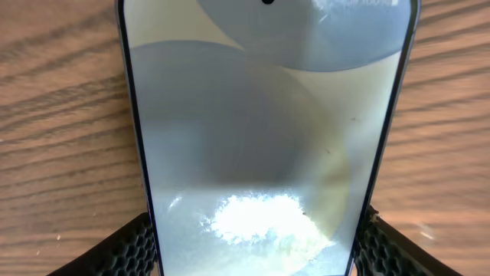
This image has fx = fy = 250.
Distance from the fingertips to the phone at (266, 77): 2.2 in.
